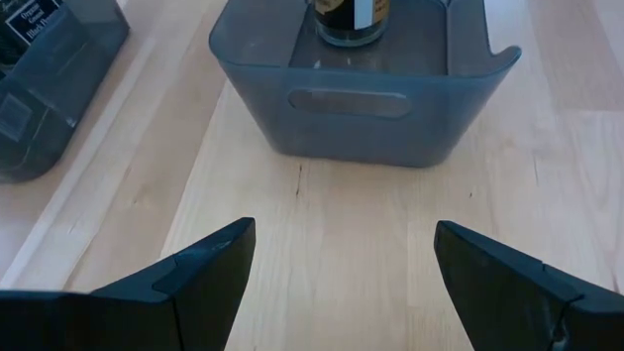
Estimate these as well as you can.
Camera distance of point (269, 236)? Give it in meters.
0.185
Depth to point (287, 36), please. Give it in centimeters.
24.7
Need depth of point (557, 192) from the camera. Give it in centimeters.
17.7
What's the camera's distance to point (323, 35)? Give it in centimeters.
25.5
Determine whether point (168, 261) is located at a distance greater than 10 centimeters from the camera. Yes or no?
no
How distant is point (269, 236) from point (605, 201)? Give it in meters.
0.186
